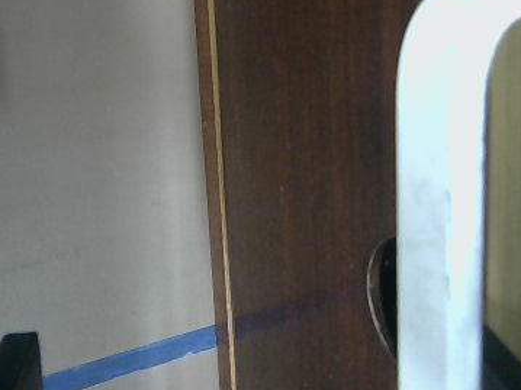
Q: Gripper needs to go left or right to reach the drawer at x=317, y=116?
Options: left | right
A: right
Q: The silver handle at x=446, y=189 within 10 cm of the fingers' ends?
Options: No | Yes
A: Yes
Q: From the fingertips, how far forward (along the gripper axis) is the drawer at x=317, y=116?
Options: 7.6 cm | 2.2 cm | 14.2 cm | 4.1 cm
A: 4.1 cm
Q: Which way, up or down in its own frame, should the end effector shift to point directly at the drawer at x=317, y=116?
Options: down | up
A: up
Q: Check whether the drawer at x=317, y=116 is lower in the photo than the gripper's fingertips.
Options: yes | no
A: no
